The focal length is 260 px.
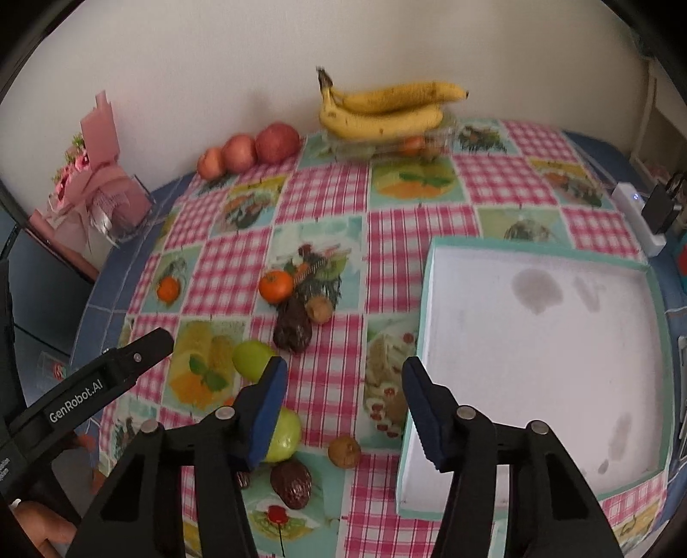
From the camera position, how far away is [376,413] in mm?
202

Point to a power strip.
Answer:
(640, 219)

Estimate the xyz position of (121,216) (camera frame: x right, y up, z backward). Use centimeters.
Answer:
(-50.6, 18.1, -42.5)

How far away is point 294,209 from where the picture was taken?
0.335 metres

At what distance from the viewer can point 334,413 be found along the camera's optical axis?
0.210 meters

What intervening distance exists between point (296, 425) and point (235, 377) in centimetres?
9.7

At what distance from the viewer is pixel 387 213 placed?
0.290 metres

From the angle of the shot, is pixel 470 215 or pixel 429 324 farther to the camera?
pixel 470 215

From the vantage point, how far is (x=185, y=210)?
0.435 meters

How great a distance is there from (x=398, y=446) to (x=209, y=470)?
17.4 centimetres

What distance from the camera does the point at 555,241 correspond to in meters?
0.218

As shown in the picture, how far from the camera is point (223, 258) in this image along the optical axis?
338 mm

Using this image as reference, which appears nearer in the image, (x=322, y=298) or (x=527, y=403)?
(x=527, y=403)

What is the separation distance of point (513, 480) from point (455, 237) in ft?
0.690

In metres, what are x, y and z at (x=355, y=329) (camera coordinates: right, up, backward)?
(0.012, -0.031, -0.242)

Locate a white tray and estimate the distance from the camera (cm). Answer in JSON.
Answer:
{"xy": [541, 344], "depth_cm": 18.2}

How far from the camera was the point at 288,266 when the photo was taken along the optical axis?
29.9 centimetres

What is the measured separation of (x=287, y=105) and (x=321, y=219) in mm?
296

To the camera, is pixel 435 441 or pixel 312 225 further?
pixel 312 225
